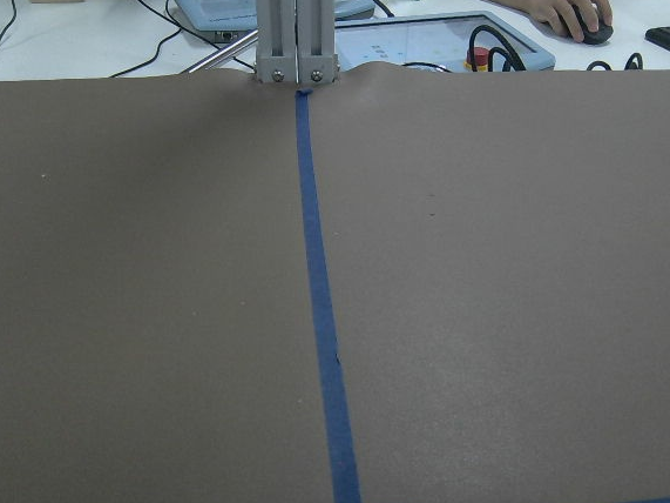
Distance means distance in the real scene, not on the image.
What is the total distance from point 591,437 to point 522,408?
28mm

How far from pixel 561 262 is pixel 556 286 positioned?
0.79 inches

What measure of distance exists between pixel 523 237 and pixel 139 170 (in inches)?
9.67

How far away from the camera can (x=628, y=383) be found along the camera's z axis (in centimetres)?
23.3

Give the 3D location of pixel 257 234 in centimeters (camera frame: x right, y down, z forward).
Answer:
(-4.4, -1.0, 31.1)

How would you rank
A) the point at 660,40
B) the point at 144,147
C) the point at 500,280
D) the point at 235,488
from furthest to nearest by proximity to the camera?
1. the point at 660,40
2. the point at 144,147
3. the point at 500,280
4. the point at 235,488

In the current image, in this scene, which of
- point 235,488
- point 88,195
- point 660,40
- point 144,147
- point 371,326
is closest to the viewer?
point 235,488

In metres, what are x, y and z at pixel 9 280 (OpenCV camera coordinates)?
(-0.165, 0.015, 0.281)

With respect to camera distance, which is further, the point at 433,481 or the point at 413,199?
the point at 413,199

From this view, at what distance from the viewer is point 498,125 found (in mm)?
413

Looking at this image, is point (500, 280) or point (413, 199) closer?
point (500, 280)

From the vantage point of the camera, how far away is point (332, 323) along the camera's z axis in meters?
0.260

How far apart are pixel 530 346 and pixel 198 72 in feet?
1.200

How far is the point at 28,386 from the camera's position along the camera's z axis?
23.2 centimetres

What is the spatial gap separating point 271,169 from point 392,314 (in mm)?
147

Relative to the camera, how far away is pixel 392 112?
0.428 metres

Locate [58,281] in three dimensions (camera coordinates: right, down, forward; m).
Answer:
(-0.140, 0.015, 0.280)

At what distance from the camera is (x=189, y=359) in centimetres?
24.3

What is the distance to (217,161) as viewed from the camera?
370mm

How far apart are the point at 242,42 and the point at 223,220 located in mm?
462

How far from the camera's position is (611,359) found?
0.244 meters

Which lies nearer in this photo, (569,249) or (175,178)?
(569,249)

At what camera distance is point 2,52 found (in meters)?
0.780
